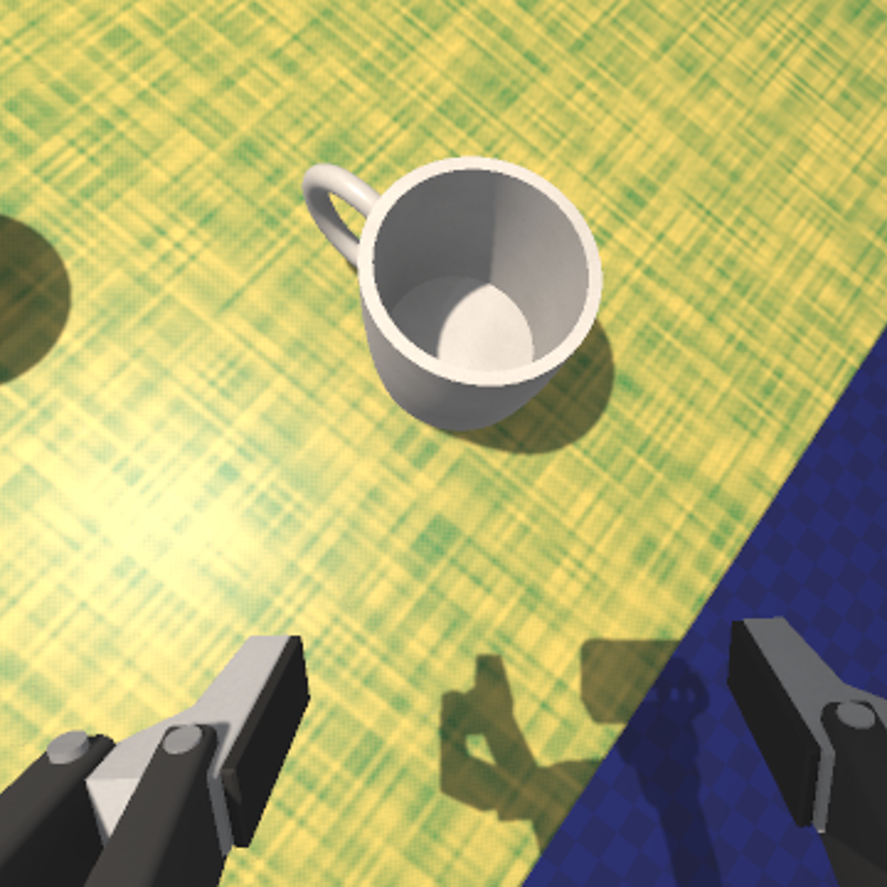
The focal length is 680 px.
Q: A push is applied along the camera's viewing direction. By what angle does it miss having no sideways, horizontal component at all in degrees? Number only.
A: 13
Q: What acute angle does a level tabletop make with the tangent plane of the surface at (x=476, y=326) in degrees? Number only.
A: 0
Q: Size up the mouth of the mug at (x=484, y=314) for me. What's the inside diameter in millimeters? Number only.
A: 75
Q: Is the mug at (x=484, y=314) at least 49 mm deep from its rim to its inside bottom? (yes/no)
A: Yes.
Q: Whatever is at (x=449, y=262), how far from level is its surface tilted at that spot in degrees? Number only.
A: 85
